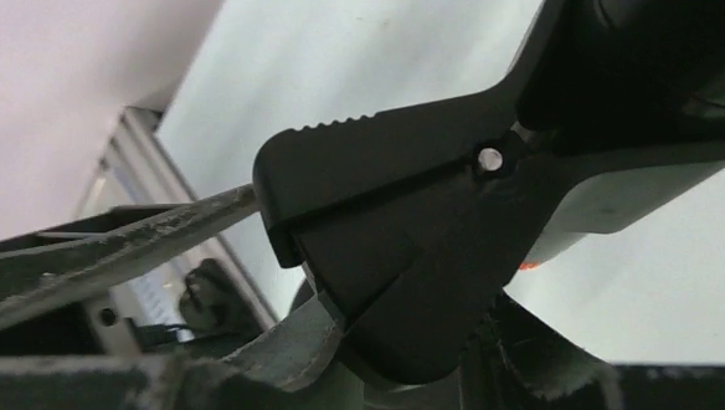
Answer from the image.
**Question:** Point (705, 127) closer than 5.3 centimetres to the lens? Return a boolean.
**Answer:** false

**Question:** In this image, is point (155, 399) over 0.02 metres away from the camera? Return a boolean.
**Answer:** true

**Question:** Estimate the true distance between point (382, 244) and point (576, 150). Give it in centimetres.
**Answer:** 4.5 centimetres

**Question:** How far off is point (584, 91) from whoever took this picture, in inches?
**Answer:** 3.8 inches

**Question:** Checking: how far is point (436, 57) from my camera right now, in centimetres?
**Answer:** 36.3 centimetres

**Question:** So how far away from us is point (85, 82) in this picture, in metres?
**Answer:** 0.554 metres

